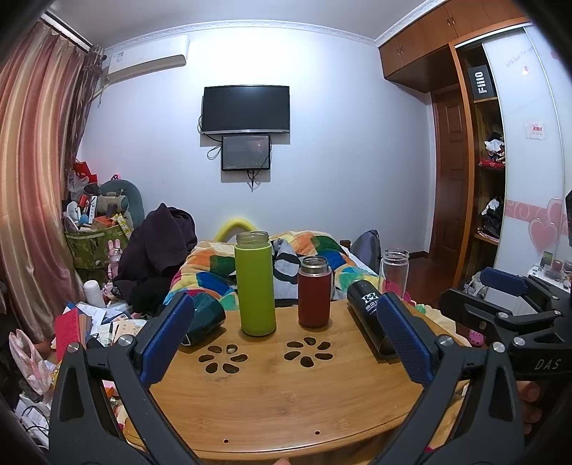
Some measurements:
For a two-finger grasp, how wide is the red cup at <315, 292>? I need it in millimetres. 60
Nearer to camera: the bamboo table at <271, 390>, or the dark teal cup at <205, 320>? bamboo table
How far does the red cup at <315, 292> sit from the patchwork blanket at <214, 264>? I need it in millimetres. 625
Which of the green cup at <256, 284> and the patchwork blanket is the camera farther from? patchwork blanket
